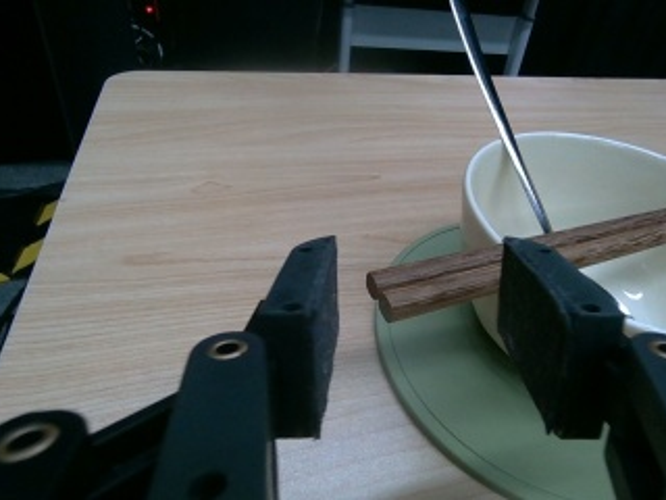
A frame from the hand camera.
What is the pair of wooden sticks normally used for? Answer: Picking up food
How far would I have to move to get from the chopsticks near <600, 230> to the surface at <109, 238> in a straight line, in cm? Just the number. Answer: 21.3
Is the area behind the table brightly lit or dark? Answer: Dark
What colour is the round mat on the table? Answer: Green
Check which of the surface at <644, 23> and the chopsticks near <600, 230> is farther from the camera. Answer: surface at <644, 23>
